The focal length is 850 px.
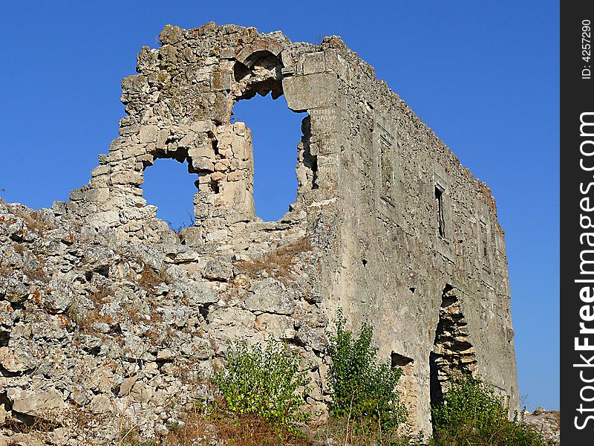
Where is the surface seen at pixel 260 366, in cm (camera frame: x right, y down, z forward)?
(-38, 150, 886)

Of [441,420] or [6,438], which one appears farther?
[441,420]

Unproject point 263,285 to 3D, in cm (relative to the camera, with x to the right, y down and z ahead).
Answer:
(-39, 73, 988)

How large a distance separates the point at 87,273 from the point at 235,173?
4741 millimetres

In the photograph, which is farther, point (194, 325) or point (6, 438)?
point (194, 325)

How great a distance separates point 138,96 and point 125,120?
45 centimetres

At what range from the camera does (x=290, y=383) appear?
902cm

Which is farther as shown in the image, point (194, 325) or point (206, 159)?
point (206, 159)

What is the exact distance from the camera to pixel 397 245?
519 inches

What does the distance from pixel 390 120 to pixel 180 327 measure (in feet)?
20.8

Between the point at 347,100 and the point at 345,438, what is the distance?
4.98m

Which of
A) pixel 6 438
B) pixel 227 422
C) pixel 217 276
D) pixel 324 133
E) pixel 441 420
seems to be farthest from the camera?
pixel 441 420

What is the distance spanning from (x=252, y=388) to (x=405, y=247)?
5542 millimetres

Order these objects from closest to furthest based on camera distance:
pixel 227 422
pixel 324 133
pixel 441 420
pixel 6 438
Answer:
pixel 6 438, pixel 227 422, pixel 324 133, pixel 441 420

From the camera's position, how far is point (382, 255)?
494 inches

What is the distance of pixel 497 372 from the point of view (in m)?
17.4

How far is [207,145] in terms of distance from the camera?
41.2 ft

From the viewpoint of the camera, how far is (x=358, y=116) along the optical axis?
12329 millimetres

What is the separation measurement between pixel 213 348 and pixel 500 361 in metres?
10.6

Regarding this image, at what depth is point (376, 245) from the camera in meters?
12.3

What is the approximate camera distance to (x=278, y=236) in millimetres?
11404

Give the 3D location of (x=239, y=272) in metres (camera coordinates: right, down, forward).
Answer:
(-0.69, 0.59, 10.09)

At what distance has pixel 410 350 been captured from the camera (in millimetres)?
13244
